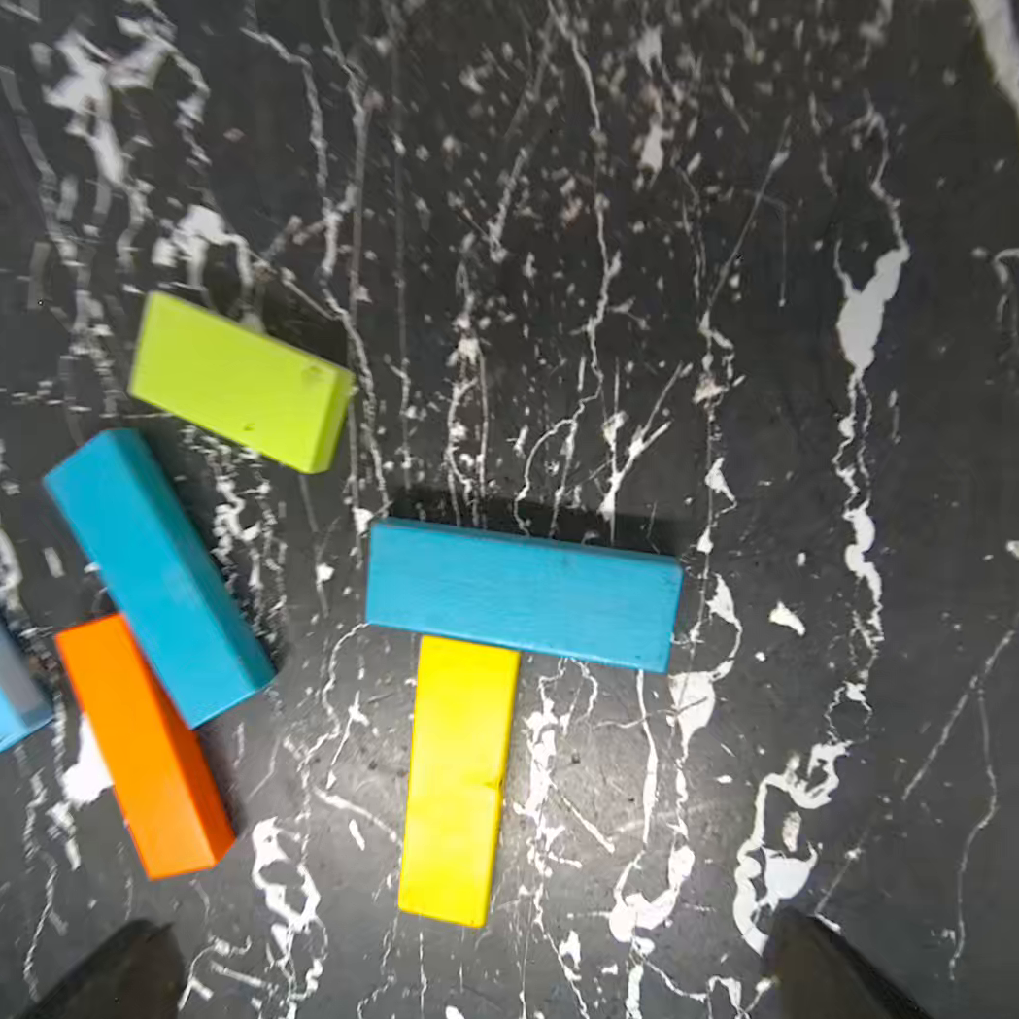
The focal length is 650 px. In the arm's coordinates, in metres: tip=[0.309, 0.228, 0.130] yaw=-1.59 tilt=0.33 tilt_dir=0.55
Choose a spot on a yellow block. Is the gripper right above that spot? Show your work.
Yellow block: at (460, 709)
Spot straight below the gripper: (547, 677)
Offset right in the image ~ -0.025 m
Offset up in the image ~ -0.006 m
Image right, in the arm's axes = (cos(yaw), sin(yaw)) = (cos(-1.59), sin(-1.59)) = (-0.019, -1.000)
Image up, in the arm's axes = (-sin(yaw), cos(yaw)) = (1.000, -0.019)
Move = offset right * image right + offset up * image up = -0.025 * (-0.019, -1.000) + (-0.006) * (1.000, -0.019) = (-0.006, 0.025) m
New position = tip + move = (0.309, 0.228) + (-0.006, 0.025) = (0.303, 0.253) m
Distance to move = sqrt((-0.006)**2 + 0.025**2) = 0.026 m
Lined up (within 0.02 m)? 0.026 >= 0.02, so no
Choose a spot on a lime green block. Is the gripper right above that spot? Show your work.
Lime green block: at (234, 382)
Spot straight below the gripper: (547, 677)
Offset right in the image ~ -0.092 m
Offset up in the image ~ 0.084 m
Image right, in the arm's axes = (cos(yaw), sin(yaw)) = (cos(-1.59), sin(-1.59)) = (-0.019, -1.000)
Image up, in the arm's axes = (-sin(yaw), cos(yaw)) = (1.000, -0.019)
Move = offset right * image right + offset up * image up = -0.092 * (-0.019, -1.000) + 0.084 * (1.000, -0.019) = (0.086, 0.090) m
New position = tip + move = (0.309, 0.228) + (0.086, 0.090) = (0.395, 0.318) m
Distance to move = sqrt(0.086**2 + 0.090**2) = 0.124 m
Lined up (within 0.02 m)? 0.124 >= 0.02, so no
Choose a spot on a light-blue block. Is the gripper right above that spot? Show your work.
Light-blue block: at (111, 491)
Spot straight below the gripper: (547, 677)
Offset right in the image ~ -0.137 m
Offset up in the image ~ 0.054 m
Image right, in the arm's axes = (cos(yaw), sin(yaw)) = (cos(-1.59), sin(-1.59)) = (-0.019, -1.000)
Image up, in the arm's axes = (-sin(yaw), cos(yaw)) = (1.000, -0.019)
Move = offset right * image right + offset up * image up = -0.137 * (-0.019, -1.000) + 0.054 * (1.000, -0.019) = (0.057, 0.136) m
New position = tip + move = (0.309, 0.228) + (0.057, 0.136) = (0.366, 0.364) m
Distance to move = sqrt(0.057**2 + 0.136**2) = 0.147 m
Lined up (within 0.02 m)? 0.147 >= 0.02, so no
